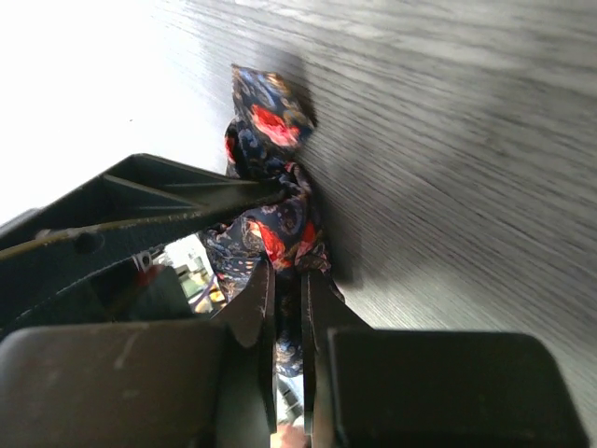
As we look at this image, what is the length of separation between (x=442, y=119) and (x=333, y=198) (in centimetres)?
6.7

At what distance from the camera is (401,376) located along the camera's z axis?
3.2 centimetres

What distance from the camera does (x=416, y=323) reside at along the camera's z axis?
136mm

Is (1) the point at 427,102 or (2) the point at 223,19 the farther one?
(2) the point at 223,19

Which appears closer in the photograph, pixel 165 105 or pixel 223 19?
pixel 223 19

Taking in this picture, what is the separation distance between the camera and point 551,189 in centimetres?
6.4

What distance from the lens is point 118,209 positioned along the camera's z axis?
0.164 meters

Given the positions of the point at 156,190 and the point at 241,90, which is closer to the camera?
the point at 241,90

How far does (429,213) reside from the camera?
0.095 m

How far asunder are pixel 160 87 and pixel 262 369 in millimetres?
294

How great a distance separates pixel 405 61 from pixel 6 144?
0.853 meters

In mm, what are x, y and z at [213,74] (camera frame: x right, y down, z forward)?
(-43, -74, 180)

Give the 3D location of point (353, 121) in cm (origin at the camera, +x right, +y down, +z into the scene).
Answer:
(1.5, -2.9, 10.3)

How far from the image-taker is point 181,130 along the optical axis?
328 millimetres

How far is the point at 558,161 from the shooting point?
6.0 centimetres

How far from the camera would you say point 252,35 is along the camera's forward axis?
126 millimetres

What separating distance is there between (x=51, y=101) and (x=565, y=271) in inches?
32.87
